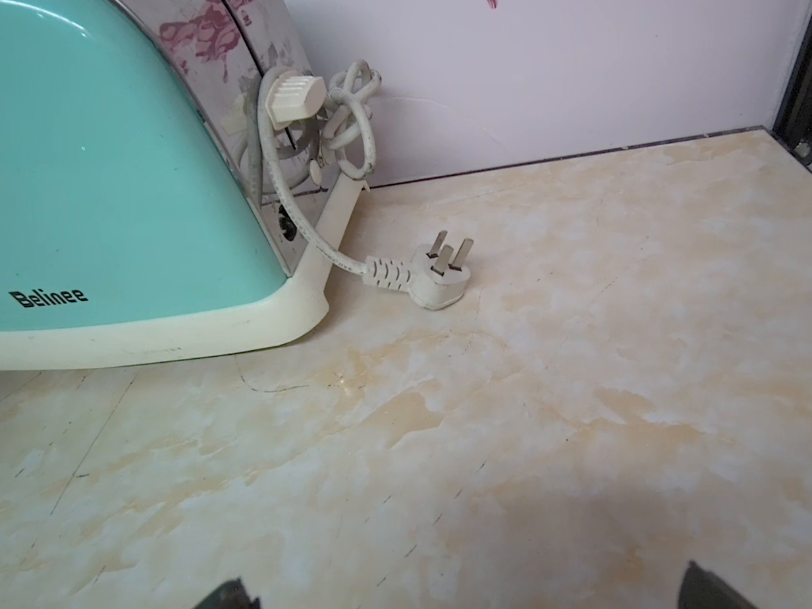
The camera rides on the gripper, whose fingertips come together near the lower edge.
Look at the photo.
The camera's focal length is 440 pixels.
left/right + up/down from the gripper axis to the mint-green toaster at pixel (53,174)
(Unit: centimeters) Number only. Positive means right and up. (-19.2, 6.5)
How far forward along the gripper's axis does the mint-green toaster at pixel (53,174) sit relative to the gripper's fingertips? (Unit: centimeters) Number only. 15.1
